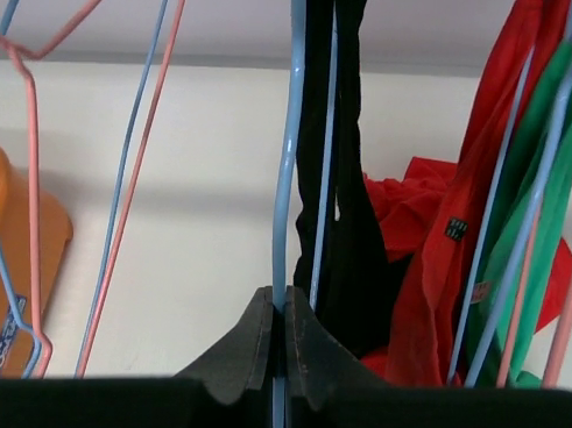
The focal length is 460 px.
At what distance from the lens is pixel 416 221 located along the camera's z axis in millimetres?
525

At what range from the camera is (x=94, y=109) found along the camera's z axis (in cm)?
73.1

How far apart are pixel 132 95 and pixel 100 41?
0.343ft

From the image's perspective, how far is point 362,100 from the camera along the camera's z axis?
663 mm

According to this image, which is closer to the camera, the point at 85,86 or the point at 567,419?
the point at 567,419

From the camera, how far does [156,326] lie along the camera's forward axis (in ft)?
1.908

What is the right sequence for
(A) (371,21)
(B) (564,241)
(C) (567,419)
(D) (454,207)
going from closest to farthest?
1. (C) (567,419)
2. (D) (454,207)
3. (B) (564,241)
4. (A) (371,21)

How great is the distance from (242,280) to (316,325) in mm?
488

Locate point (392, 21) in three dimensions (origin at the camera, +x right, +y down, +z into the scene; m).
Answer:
(0.139, -0.253, 0.615)

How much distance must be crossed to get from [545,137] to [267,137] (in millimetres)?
430

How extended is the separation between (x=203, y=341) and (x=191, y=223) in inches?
6.41

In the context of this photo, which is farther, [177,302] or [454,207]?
[177,302]

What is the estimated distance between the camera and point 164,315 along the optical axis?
1.920 feet

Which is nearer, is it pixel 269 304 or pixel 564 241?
pixel 269 304

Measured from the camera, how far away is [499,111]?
0.307 metres

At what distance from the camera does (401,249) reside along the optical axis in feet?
1.690

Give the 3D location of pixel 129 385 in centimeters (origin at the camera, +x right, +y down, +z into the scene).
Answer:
(-1.2, 1.3, 3.3)

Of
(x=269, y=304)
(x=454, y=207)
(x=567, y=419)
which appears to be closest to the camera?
(x=567, y=419)

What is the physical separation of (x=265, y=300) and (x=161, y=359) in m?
0.489

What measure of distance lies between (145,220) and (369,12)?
1.351 ft

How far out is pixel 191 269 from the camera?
60.4cm

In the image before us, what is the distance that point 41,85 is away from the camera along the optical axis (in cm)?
76.9

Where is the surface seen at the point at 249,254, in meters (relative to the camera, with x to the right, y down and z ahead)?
(-0.048, 0.054, 0.600)
